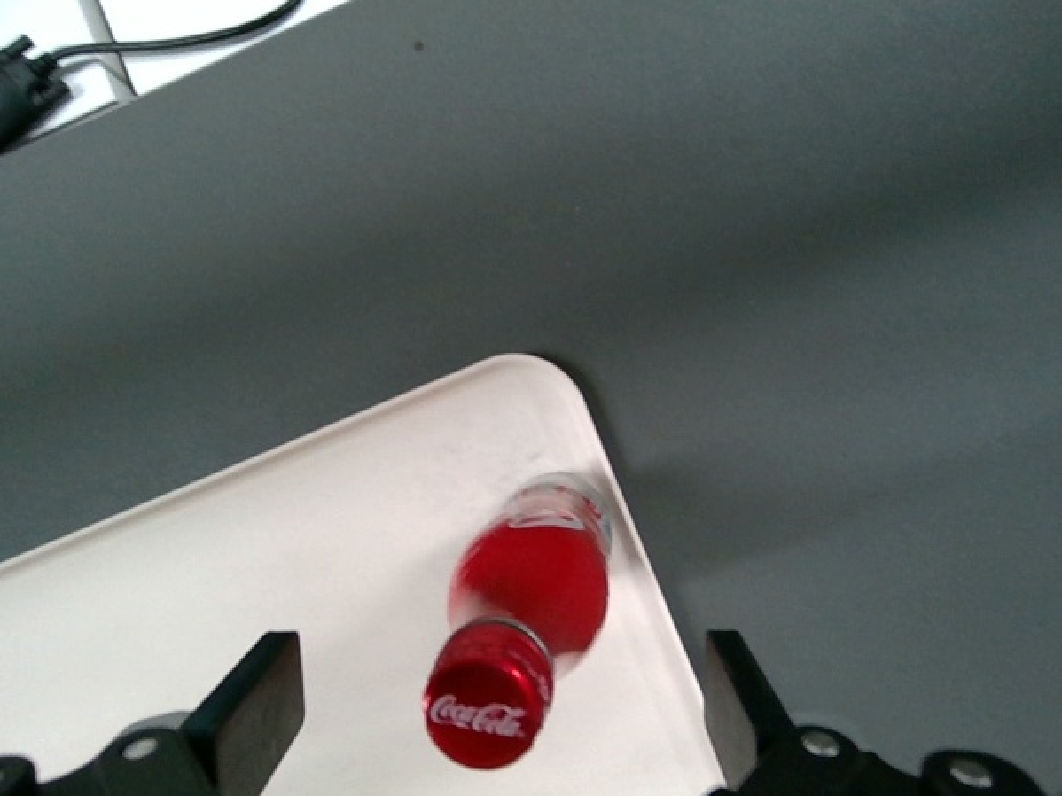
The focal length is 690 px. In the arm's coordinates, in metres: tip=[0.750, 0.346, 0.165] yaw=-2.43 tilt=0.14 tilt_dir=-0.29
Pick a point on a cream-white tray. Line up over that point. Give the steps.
Cream-white tray: pixel (229, 568)
Where the gripper would land: (502, 628)
Gap right in the picture ≈ -0.156 m
Gap up in the picture ≈ -0.023 m (as if seen from straight overhead; perspective puts the point's pixel above the landing spot)
Picture right, in the arm's axes = (cos(yaw), sin(yaw)) = (cos(-2.43), sin(-2.43)) = (-0.757, -0.653)
Picture up, in the arm's axes = (-sin(yaw), cos(yaw)) = (0.653, -0.757)
Move = gap right × picture right + gap up × picture up = -0.156 × (-0.757, -0.653) + (-0.023) × (0.653, -0.757) = (0.103, 0.119) m
Target = tip + move = (0.750, 0.346) + (0.103, 0.119) = (0.853, 0.465) m
Length of the move = √(0.103² + 0.119²) = 0.157 m
Lined up before moving (within 0.02 m)? 0.157 ≥ 0.02, so no
